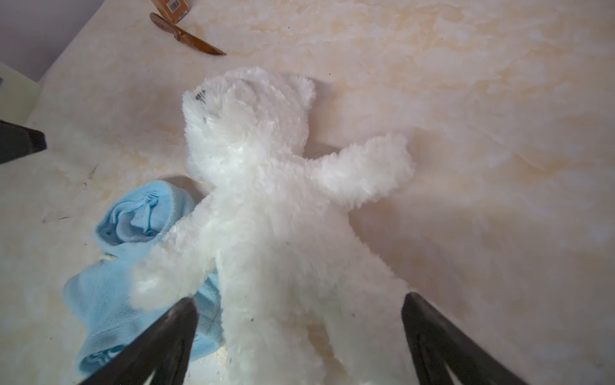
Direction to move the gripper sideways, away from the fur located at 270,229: right.
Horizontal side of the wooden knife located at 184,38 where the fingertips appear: right
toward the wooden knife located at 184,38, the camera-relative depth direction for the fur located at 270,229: farther
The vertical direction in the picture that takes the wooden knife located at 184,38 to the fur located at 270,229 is down.
